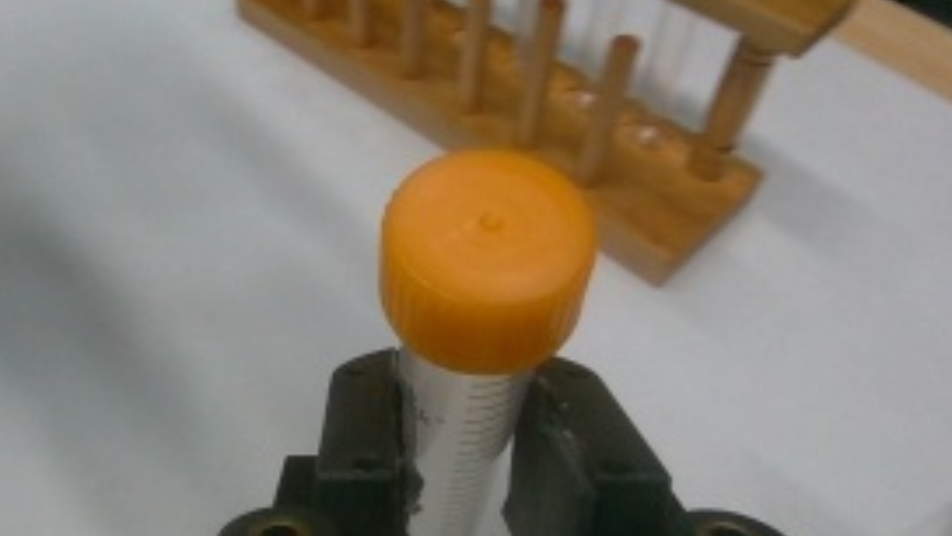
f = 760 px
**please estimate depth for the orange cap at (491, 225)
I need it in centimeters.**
Somewhere near 5.8 cm.

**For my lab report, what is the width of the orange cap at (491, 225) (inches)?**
Approximately 0.6 in.

